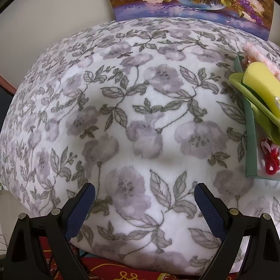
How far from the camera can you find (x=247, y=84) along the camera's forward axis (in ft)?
0.438

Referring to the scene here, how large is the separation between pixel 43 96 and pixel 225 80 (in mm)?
451

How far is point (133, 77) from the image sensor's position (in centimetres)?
23.1

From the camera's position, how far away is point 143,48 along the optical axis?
0.842 ft

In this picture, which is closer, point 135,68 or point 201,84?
point 201,84

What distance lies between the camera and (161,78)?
0.713ft

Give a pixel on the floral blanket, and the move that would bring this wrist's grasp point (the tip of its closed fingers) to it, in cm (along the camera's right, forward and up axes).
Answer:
(122,108), offset (-3.2, 8.6, 9.6)

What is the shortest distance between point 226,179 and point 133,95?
19.6cm

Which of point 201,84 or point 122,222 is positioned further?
point 201,84

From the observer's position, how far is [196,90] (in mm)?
197

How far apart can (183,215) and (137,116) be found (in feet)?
0.520

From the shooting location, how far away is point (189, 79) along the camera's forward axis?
0.206 metres

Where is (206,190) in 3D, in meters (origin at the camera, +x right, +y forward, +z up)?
(0.052, 0.088, -0.039)

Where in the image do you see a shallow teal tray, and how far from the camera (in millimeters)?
(250,138), 142 millimeters

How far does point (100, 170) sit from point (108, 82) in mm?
168

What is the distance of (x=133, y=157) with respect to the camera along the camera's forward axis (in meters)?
0.186

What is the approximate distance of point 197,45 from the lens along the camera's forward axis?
229 millimetres

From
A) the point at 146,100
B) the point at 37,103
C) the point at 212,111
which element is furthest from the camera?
the point at 37,103

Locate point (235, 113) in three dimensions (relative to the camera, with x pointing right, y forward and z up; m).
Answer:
(0.154, 0.171, 0.047)

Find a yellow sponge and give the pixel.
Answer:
(267, 90)
